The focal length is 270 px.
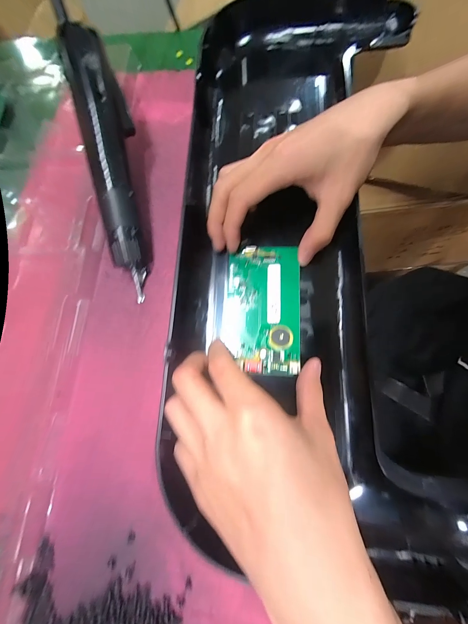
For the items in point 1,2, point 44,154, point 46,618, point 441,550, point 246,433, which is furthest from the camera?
point 1,2

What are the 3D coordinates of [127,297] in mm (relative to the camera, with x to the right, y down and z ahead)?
(-99, -13, 251)

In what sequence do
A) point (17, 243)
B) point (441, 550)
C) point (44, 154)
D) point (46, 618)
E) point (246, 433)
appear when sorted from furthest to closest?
point (44, 154), point (17, 243), point (46, 618), point (441, 550), point (246, 433)

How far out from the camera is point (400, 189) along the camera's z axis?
48.7cm

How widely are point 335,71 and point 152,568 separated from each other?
1.699 feet

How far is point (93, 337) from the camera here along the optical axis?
0.24 m

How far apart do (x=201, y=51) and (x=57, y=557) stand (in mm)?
447

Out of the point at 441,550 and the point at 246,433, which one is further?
the point at 441,550

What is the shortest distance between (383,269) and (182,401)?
736mm

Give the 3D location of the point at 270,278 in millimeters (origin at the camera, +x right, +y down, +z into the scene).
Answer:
(31, -28, 229)

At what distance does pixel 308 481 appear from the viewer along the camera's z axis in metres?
0.13

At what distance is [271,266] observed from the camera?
231 millimetres

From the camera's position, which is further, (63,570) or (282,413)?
(63,570)

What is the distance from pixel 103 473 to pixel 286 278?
8.43 inches

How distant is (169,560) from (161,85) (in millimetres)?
457

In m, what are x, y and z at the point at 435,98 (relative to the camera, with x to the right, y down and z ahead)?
(0.161, -0.170, 0.215)

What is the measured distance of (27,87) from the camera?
33.8 cm

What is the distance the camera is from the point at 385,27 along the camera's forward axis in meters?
0.28

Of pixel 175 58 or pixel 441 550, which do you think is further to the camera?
pixel 175 58

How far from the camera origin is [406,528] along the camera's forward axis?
0.17 meters

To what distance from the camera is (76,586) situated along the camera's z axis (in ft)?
0.63

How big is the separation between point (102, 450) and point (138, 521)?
5.8 centimetres

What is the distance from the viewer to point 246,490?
0.436 ft
